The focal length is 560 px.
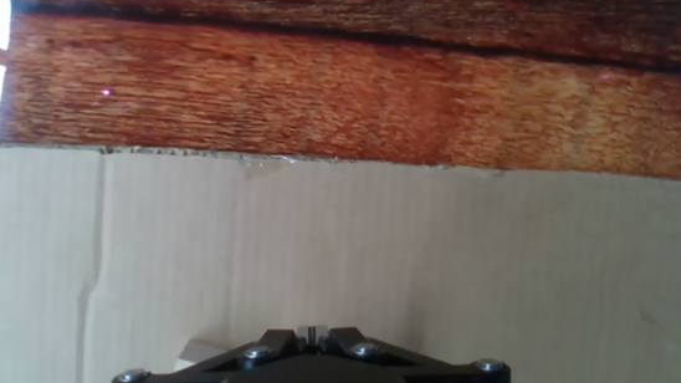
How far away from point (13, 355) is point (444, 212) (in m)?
0.268

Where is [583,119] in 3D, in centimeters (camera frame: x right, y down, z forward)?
(14.1, -4.2, 33.2)

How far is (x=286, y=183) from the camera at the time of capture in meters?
0.327

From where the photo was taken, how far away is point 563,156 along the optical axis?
33.4cm

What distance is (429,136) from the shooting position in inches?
13.02

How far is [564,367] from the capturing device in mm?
338

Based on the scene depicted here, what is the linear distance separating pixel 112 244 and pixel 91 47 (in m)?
0.115

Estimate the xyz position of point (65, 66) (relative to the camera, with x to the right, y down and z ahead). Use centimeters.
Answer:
(-16.0, -7.2, 32.1)

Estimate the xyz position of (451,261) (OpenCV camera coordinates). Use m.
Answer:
(0.065, 0.041, 0.332)

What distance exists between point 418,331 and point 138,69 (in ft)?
0.735

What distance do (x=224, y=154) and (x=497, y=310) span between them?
184mm

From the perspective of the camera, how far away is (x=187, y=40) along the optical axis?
32.2 cm

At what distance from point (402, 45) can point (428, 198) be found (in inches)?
3.54

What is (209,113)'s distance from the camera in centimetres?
32.6

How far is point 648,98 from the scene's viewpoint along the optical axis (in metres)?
0.332

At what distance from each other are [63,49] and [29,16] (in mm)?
27

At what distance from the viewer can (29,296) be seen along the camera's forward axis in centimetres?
32.7

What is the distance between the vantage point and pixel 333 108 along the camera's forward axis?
328mm
